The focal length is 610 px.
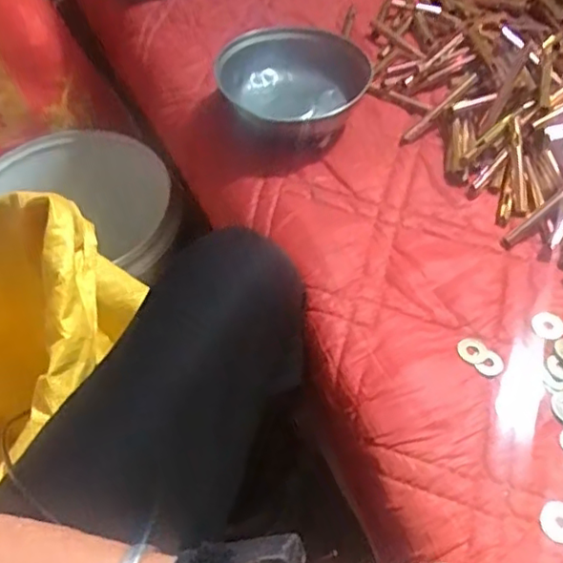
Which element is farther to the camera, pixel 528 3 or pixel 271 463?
pixel 528 3

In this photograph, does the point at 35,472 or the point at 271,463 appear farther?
the point at 271,463

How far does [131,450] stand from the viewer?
436mm

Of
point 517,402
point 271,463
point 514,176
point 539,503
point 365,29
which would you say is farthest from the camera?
point 365,29

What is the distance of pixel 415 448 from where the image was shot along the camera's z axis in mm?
395

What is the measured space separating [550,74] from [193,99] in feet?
1.151

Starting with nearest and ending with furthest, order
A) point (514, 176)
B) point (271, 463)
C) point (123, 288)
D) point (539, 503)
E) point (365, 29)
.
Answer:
point (539, 503) < point (271, 463) < point (514, 176) < point (123, 288) < point (365, 29)

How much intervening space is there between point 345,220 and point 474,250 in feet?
0.358

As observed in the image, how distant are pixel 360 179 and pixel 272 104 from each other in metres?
0.132

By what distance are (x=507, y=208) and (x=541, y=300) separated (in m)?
0.093

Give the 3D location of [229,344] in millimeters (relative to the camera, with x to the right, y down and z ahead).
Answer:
(-38, 46, 450)

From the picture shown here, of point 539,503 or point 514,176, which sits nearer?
point 539,503

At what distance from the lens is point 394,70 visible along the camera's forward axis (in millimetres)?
623

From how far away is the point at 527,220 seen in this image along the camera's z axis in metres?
0.506

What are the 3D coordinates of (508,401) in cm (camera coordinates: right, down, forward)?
(15.5, 8.2, 41.5)

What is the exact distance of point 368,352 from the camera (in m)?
0.438

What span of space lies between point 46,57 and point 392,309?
671 mm

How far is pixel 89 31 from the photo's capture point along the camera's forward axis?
1105 mm

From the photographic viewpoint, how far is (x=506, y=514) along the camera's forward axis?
37.3 cm

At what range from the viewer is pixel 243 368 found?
1.488ft

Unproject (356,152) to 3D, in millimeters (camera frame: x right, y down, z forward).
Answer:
(69, -119, 557)

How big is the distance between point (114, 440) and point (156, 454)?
32 millimetres

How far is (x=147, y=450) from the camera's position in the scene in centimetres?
43.9
